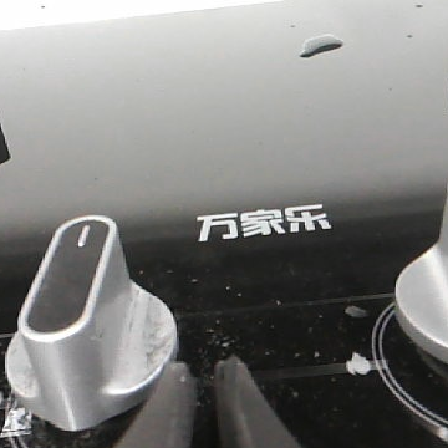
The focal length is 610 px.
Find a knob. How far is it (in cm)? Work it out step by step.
Pixel: (92, 345)
Opposite edges: (56, 424), (126, 267)
Apparent span = √((126 - 56)² + (424 - 267)²) = 172 px
Real span ≈ 4.2 cm
Depth = focal length · real span / apparent span = 610 · 4.2 / 172 = 14.9 cm
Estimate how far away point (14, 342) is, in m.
0.156
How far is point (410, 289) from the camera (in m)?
0.161
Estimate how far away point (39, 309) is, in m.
0.136
